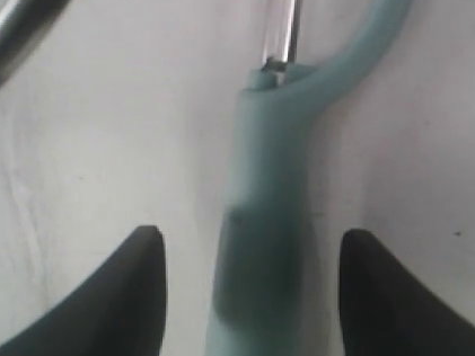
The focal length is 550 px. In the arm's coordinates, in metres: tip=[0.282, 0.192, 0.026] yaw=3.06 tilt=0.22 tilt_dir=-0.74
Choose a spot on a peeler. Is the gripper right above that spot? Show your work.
Peeler: pixel (262, 205)
Where the gripper would land: (258, 279)
Gap right in the image ~ 0.000 m
Gap up in the image ~ 0.015 m
Image right, in the arm's axes = (cos(yaw), sin(yaw)) = (cos(3.06), sin(3.06)) = (-0.997, 0.082)
Image up, in the arm's axes = (-sin(yaw), cos(yaw)) = (-0.082, -0.997)
Move = gap right * image right + gap up * image up = 0.000 * (-0.997, 0.082) + 0.015 * (-0.082, -0.997) = (-0.001, -0.015) m
Goal = tip + move = (0.282, 0.192) + (-0.001, -0.015) = (0.281, 0.177) m
Distance to move = sqrt((-0.001)**2 + (-0.015)**2) = 0.015 m
Lined up (within 0.02 m)? 0.015 < 0.02, so yes
